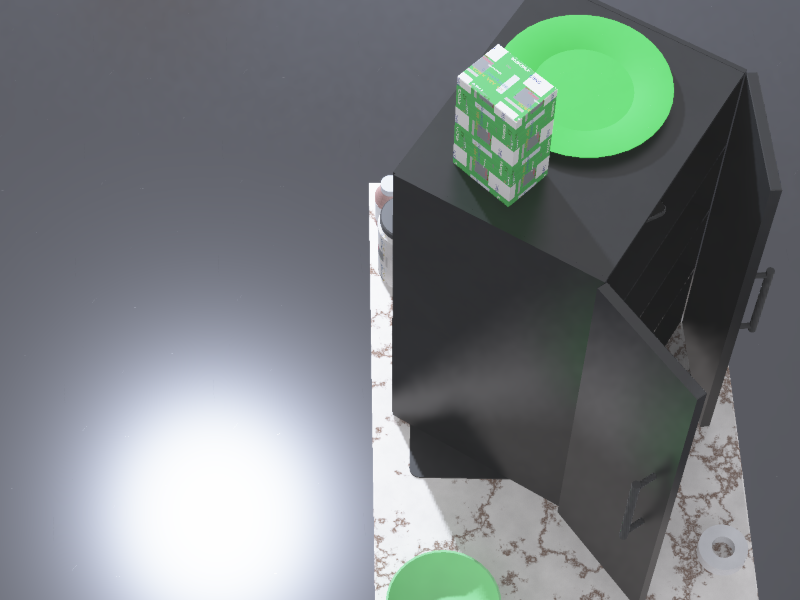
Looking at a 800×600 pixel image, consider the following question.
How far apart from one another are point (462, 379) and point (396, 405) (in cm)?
20.1

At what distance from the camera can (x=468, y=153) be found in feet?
7.183

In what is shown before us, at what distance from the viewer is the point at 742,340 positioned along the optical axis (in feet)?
12.241

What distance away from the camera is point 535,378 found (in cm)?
240.9

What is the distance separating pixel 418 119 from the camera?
401.2 cm

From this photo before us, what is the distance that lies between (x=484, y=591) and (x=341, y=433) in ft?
3.565

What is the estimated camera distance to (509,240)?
7.190 ft

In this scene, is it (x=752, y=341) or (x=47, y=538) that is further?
(x=752, y=341)

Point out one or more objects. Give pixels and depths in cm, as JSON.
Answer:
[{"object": "box", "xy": [503, 124], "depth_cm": 208.5}]

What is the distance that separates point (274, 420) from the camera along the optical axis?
11.913ft

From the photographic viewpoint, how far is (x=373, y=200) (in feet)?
9.610

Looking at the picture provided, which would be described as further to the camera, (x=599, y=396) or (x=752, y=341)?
(x=752, y=341)

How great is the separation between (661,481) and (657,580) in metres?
0.370

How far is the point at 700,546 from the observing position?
260.5 centimetres

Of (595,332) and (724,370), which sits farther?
(724,370)

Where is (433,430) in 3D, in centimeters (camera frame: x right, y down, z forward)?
(4.8, 18.6, 269.3)

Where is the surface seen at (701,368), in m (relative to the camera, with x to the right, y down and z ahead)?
(0.427, 0.097, 2.682)

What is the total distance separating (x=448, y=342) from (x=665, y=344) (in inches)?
18.03
